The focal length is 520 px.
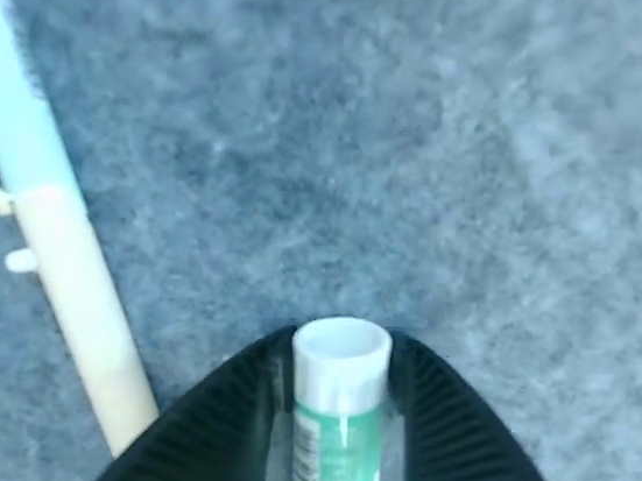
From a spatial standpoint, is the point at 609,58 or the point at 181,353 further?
the point at 181,353

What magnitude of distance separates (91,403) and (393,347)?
0.235 feet

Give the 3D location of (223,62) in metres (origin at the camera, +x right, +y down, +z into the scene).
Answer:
(-0.018, -0.033, 0.100)

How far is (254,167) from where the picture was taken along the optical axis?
10.5cm

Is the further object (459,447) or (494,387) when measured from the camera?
(494,387)

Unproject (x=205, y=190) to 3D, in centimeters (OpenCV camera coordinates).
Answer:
(-2.3, -1.0, 10.7)

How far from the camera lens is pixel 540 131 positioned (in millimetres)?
100

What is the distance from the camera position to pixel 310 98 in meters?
0.101

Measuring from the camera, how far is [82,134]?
10.6 centimetres

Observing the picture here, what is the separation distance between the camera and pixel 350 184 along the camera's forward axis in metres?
0.105

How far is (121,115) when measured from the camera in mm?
104

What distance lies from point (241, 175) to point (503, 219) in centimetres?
5.4

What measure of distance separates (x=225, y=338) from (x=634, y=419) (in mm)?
96

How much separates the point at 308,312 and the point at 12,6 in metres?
0.080

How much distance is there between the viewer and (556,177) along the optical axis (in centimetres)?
10.3

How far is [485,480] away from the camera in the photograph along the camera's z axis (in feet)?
0.264

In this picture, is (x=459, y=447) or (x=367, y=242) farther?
(x=367, y=242)

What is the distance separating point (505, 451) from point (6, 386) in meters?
0.110

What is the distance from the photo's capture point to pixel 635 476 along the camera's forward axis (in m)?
0.123

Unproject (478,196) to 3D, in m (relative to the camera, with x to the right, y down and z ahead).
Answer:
(0.032, -0.009, 0.104)

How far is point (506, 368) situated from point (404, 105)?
6.2 cm
